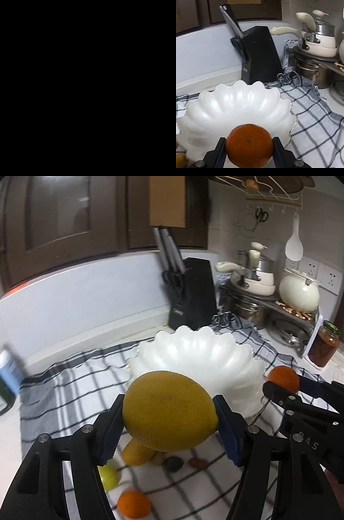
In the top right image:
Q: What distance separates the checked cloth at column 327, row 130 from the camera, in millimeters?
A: About 284 mm from the camera.
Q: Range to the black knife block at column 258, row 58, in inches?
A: 17.2 in, roughly.
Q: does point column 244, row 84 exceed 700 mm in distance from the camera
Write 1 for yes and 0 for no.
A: 0
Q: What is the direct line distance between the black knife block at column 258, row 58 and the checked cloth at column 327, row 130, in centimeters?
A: approx 32.1 cm
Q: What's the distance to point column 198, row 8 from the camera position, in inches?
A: Looks like 15.3 in.
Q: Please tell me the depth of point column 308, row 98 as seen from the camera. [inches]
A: Roughly 16.2 in.
